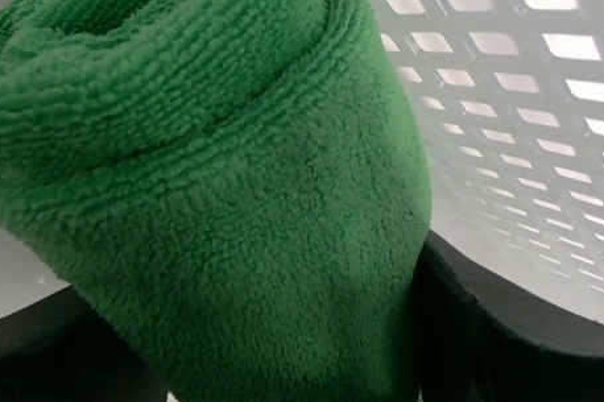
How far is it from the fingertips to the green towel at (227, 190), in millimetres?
roughly 87 millimetres
